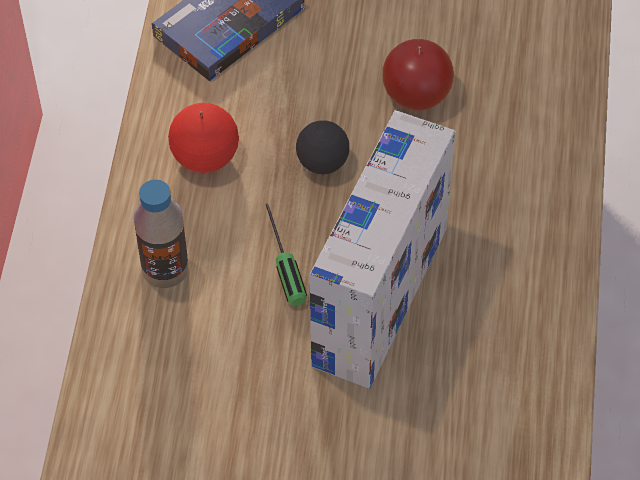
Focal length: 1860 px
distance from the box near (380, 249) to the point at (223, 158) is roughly 0.29m
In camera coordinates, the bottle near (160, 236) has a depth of 1.82m.
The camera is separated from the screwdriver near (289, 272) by 1.88m.
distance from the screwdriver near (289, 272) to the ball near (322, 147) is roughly 0.14m
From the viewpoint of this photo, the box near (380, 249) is 1.71m away.
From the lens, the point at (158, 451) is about 1.79m away.
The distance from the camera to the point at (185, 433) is 1.80m.
